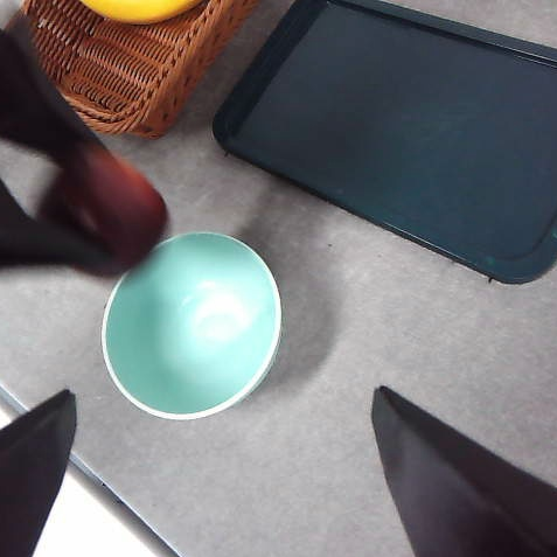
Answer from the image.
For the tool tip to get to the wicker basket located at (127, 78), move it 86 millimetres to the left, 68 millimetres up and 404 millimetres forward.
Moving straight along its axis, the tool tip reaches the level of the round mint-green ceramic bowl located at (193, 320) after 246 millimetres.
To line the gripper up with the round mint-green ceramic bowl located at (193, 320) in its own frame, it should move 23 millimetres to the left and 97 millimetres down.
